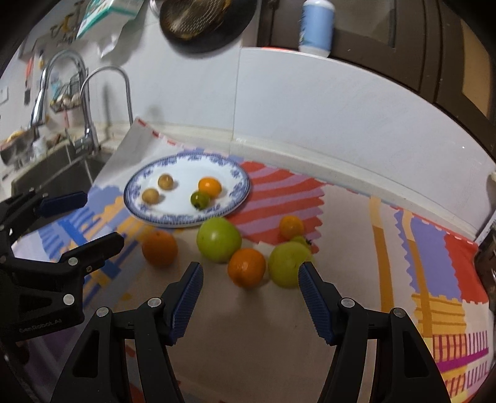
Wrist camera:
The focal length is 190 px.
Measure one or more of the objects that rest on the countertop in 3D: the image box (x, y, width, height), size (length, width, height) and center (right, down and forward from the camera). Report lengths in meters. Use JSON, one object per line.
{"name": "green apple", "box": [197, 217, 45, 46], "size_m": [0.043, 0.035, 0.043], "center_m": [-0.032, 0.048, 0.200]}

